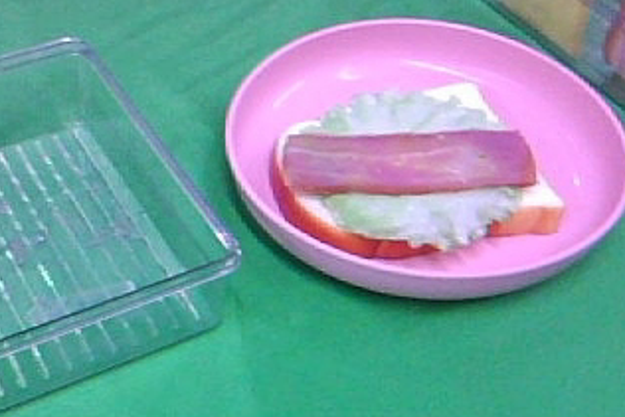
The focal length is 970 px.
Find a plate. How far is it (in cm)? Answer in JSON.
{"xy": [576, 137], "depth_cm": 53.9}
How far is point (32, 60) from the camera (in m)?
0.53
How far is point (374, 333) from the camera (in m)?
0.47
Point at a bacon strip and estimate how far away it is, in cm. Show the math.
Position in the image: (404, 163)
Edge pixels: (283, 165), (532, 159)
Size in the image = sqrt((532 - 283)^2 + (165 - 159)^2) = 249 px
True size ≈ 12.7 cm
Depth = focal length * true size / size in the image = 970 * 12.7 / 249 = 49.5 cm
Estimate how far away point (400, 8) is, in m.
0.65
